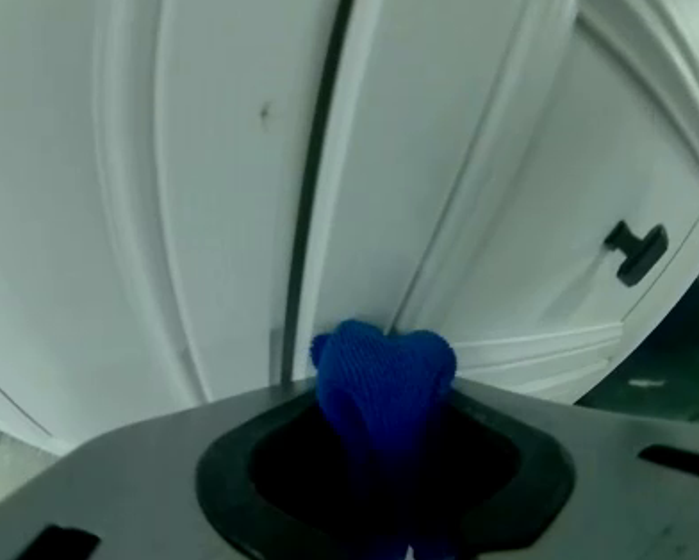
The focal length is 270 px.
**Question:** How far does the camera sit from the bunched blue cloth at pixel (382, 389) in centimeters? Format: JSON
**Answer:** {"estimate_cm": 8.0}

**Question:** closest to cam between the point at (348, 354) and the point at (553, 366)? Format: JSON
**Answer:** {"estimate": "point at (348, 354)"}

**Question:** In terms of depth, which comes first from the camera: the point at (416, 366) or the point at (484, 362)? Format: JSON
**Answer:** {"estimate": "point at (416, 366)"}

**Question:** Camera-to-point at (371, 382) range in centimeters? Format: JSON
**Answer:** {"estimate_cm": 8.0}

